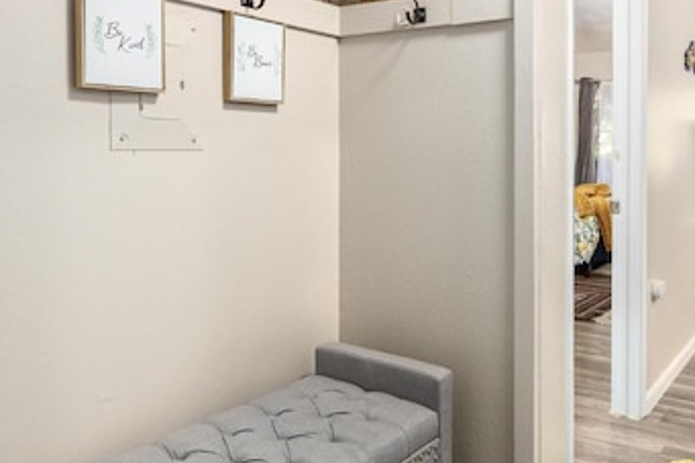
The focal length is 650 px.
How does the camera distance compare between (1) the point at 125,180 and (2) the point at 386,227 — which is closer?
(1) the point at 125,180

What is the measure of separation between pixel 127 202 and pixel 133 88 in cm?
28

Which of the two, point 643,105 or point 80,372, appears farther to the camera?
point 643,105

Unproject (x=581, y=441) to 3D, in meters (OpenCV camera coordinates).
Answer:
(0.96, 0.86, 2.58)

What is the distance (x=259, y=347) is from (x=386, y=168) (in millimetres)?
678

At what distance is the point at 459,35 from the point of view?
191 cm

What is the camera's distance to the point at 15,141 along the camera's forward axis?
151cm

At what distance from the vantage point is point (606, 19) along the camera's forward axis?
5.64 m

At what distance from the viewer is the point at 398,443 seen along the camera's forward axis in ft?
5.43

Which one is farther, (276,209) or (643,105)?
(643,105)

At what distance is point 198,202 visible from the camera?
1.86 m

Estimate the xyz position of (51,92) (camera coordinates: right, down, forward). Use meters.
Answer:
(-0.64, -0.31, 1.56)

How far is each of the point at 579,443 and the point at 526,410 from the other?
93cm

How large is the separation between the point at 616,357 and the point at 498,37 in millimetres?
1671

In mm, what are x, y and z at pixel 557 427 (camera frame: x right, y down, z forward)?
(657, 609, 1969)

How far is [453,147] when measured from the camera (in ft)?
6.42

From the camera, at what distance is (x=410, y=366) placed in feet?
6.11

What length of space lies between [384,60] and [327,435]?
1.16 metres

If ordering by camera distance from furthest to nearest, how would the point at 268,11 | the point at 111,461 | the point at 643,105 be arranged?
the point at 643,105, the point at 268,11, the point at 111,461

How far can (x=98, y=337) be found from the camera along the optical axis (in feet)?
5.53

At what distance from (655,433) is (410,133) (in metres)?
1.68

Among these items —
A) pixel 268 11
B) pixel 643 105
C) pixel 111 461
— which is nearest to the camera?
pixel 111 461

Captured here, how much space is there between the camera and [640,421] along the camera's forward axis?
2.71 m
